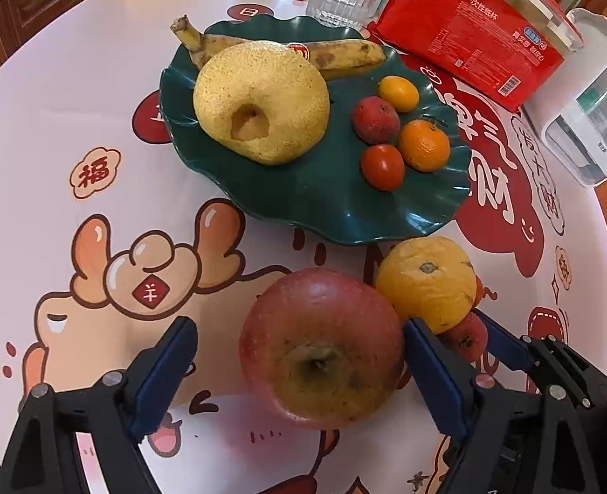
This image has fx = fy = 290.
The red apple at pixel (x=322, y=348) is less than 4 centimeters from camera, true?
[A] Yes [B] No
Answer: B
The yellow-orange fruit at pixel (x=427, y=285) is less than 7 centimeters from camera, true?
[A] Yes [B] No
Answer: B
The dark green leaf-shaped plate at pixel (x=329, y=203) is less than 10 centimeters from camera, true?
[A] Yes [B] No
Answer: B
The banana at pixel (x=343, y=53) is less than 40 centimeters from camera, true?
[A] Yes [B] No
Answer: A
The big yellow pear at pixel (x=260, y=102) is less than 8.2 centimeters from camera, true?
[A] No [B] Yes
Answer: A
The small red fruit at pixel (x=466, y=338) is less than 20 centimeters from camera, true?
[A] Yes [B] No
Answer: A
